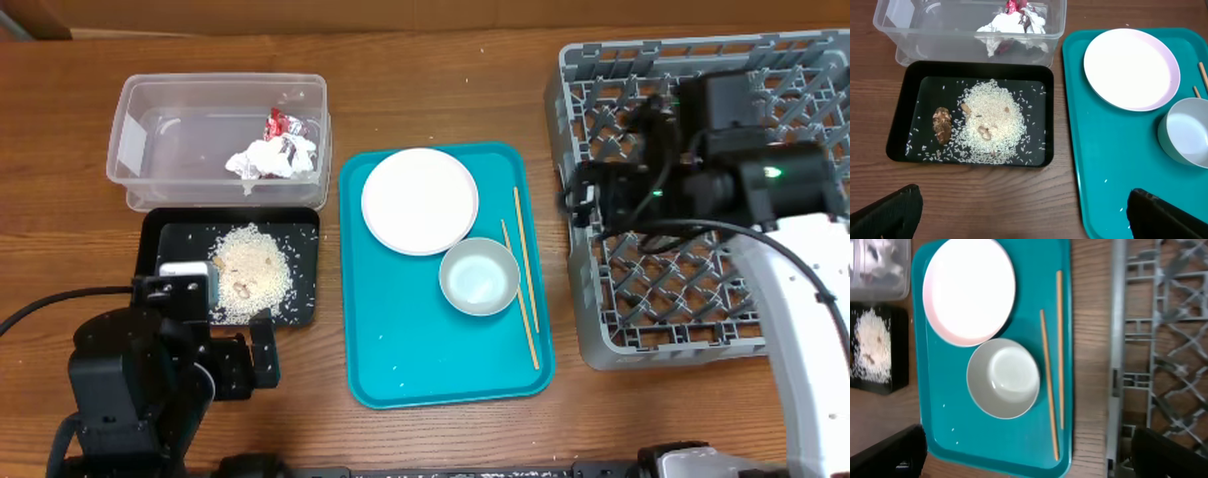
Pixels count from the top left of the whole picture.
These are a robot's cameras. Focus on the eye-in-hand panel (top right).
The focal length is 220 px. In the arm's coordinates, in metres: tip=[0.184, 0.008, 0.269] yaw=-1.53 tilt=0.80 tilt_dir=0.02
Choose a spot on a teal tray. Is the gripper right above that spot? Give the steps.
Teal tray: at (1112, 192)
Spot straight below the gripper: (1020, 197)
Offset right in the image ≈ 0.152 m
Offset up in the image ≈ 0.009 m
Image right, in the arm's axes = (cos(yaw), sin(yaw)) = (cos(-1.53), sin(-1.53)) = (0.041, -0.999)
Image up, in the arm's axes = (-sin(yaw), cos(yaw)) = (0.999, 0.041)
Move = offset right × image right + offset up × image up = 0.152 × (0.041, -0.999) + 0.009 × (0.999, 0.041) = (0.015, -0.151) m
New position = tip + move = (0.184, 0.008) + (0.015, -0.151) = (0.199, -0.143) m
Length of the move = √(0.015² + (-0.151)²) = 0.152 m
Lined up (within 0.02 m)? 0.152 ≥ 0.02, so no
